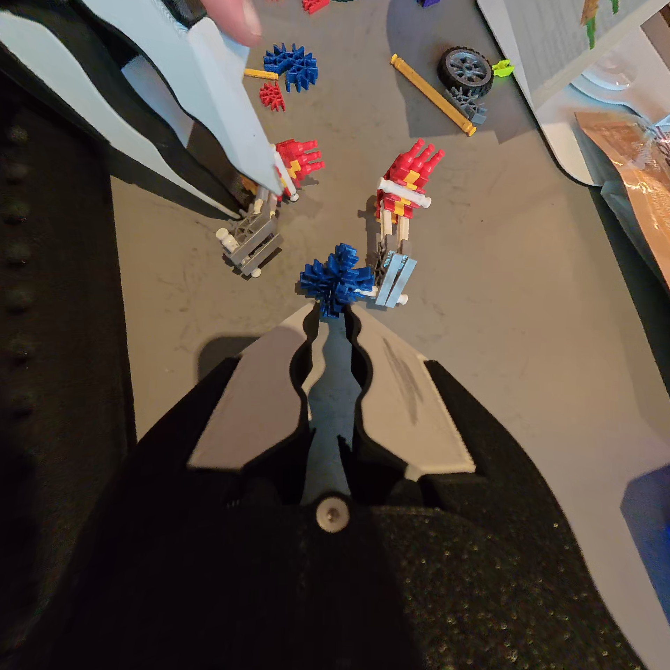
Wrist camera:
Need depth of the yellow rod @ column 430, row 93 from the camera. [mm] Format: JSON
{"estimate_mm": 212}
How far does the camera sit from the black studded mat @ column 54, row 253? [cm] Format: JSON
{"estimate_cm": 12.8}
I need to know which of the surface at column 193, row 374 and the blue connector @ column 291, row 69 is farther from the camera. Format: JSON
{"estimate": "blue connector @ column 291, row 69"}
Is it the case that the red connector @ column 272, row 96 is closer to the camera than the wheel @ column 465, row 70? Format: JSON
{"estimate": true}
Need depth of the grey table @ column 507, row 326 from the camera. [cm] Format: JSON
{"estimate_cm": 17.6}
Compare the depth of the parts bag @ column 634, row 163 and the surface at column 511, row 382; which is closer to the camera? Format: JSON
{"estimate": "surface at column 511, row 382"}
